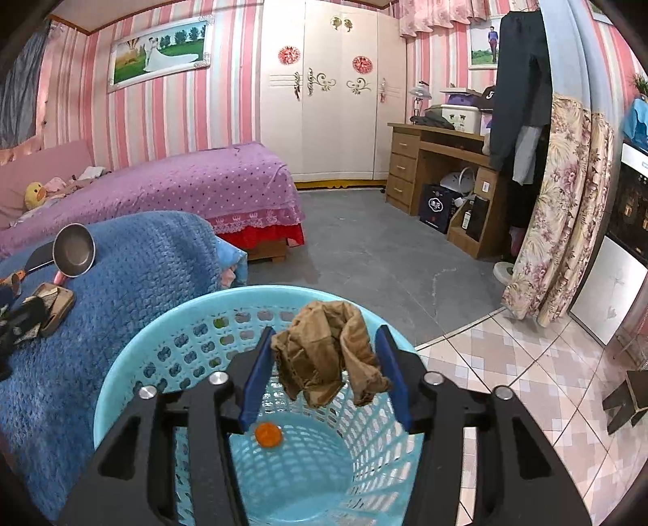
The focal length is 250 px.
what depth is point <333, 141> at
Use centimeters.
228.5 centimeters
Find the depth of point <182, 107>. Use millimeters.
2055 millimeters
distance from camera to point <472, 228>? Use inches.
53.3 inches
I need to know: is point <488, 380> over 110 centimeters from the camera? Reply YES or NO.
NO
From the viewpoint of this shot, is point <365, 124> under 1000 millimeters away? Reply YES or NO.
NO
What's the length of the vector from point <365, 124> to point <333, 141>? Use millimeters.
404 millimeters
